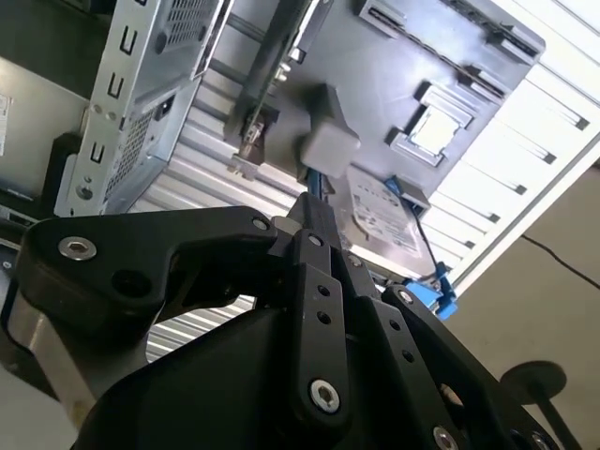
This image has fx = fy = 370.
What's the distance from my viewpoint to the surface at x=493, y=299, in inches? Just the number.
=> 61.0
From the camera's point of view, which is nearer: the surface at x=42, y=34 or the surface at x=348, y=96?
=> surface at x=42, y=34
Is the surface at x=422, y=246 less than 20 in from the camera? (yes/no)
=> yes
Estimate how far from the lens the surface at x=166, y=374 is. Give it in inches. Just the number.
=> 2.4
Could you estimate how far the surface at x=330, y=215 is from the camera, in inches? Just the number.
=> 6.0
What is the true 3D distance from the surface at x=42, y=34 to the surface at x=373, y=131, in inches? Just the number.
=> 10.3
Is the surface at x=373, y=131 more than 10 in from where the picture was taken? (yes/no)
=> yes
